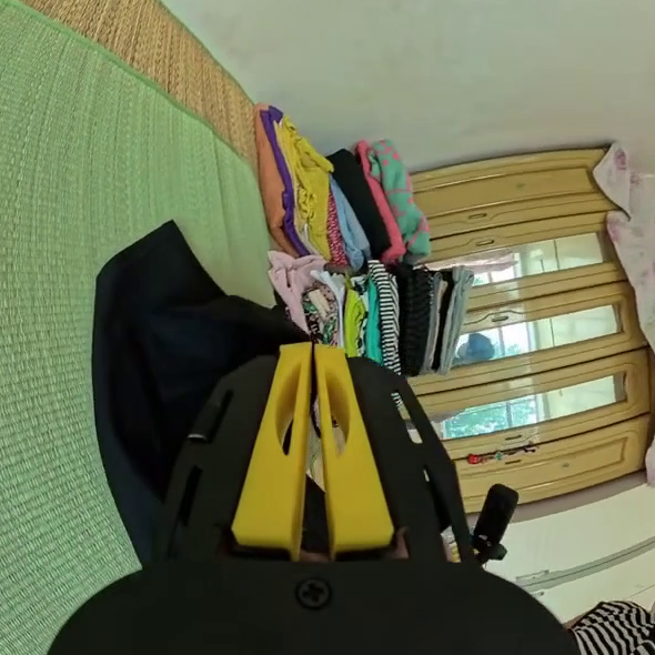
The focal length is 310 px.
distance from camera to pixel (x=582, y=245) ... 130 centimeters
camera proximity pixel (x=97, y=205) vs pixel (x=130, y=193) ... Pixel (x=97, y=205)
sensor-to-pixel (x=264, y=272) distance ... 67 centimeters
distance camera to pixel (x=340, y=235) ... 109 centimeters
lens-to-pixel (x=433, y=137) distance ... 119 centimeters
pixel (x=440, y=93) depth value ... 89 centimeters
